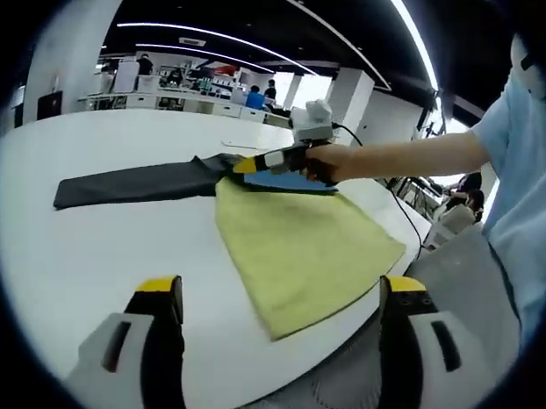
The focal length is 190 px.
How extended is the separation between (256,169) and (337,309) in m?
0.240

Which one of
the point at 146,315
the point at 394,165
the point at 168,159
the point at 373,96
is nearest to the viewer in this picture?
the point at 146,315

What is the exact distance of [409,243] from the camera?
38.0 centimetres

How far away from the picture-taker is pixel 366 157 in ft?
0.890

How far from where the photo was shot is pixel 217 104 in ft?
6.748

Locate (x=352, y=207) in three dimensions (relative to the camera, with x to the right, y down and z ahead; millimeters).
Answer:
(202, 9, 442)

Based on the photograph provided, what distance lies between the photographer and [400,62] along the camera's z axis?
2.167 m

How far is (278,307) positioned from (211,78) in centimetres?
618.9

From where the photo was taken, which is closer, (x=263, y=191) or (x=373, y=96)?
(x=263, y=191)

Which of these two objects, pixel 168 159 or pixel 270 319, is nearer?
pixel 270 319

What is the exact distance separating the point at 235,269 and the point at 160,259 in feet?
0.283

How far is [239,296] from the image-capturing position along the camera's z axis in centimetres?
16.8

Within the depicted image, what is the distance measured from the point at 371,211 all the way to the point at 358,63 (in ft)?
15.098

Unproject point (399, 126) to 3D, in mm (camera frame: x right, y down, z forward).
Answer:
(3370, -2057, 3758)

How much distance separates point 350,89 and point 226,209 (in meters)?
4.687

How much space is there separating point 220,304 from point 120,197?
21.6cm

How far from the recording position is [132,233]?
17.6cm

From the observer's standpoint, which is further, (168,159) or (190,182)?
(168,159)

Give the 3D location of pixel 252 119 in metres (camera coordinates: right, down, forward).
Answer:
(-0.301, -1.203, 2.434)

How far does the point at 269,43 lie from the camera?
3674 millimetres

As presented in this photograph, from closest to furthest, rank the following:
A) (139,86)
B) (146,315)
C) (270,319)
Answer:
1. (146,315)
2. (270,319)
3. (139,86)

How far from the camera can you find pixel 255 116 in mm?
2424

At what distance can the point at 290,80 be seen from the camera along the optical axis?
18.302ft
